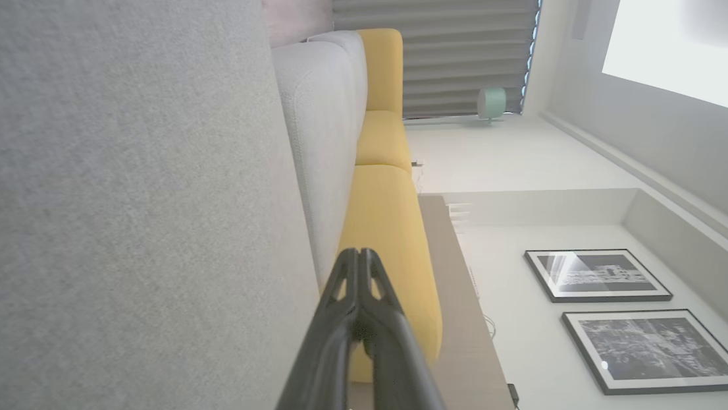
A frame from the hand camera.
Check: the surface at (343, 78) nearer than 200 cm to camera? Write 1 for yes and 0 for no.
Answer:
1
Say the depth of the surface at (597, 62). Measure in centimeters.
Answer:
About 286.2 cm
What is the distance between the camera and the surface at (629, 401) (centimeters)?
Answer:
About 121.0 cm
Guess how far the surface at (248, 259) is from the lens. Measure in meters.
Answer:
About 0.292 m
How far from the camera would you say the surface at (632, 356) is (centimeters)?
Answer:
About 136.1 cm
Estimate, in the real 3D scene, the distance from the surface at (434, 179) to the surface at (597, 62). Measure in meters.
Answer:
About 2.007 m
